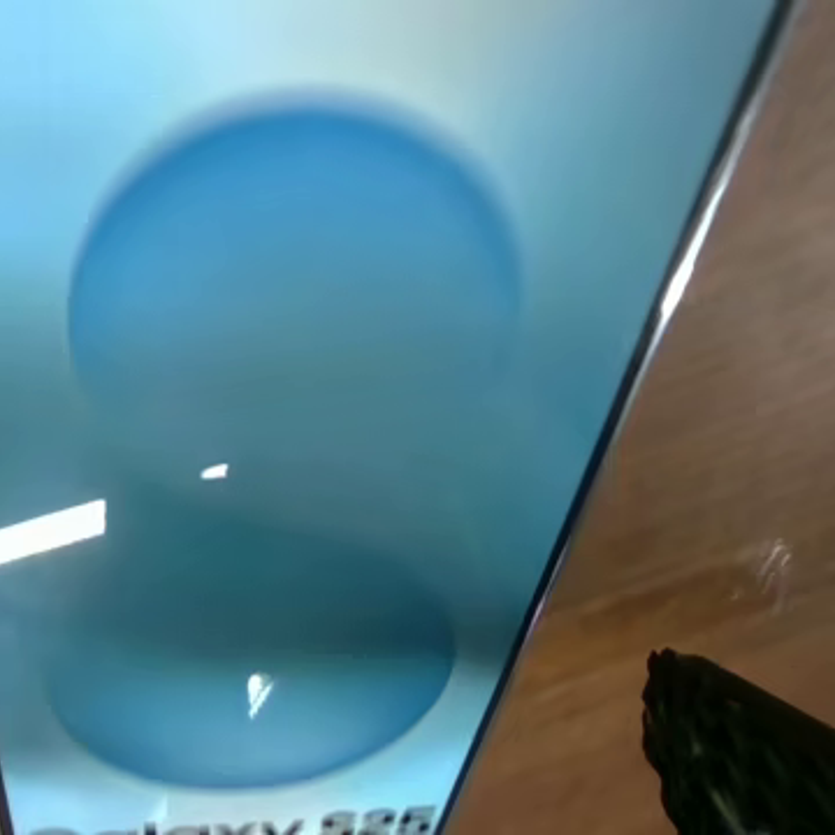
The Euclidean distance from the gripper fingertips to the phone is 2.4 in.
